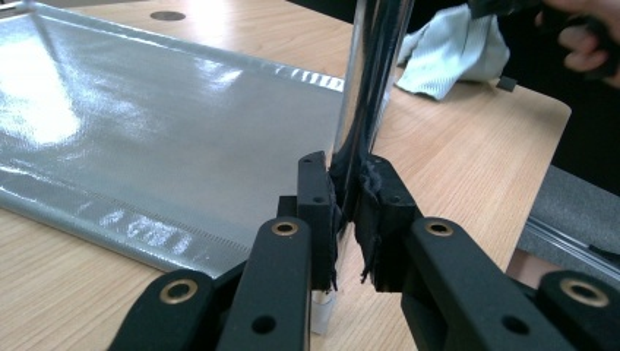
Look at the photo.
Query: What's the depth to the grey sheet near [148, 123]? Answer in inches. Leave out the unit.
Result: 10.2
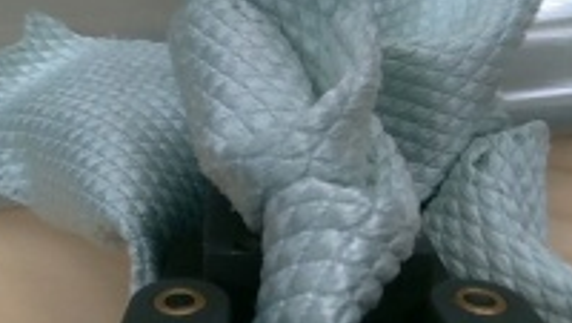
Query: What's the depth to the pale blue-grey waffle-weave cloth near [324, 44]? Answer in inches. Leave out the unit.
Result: 3.4
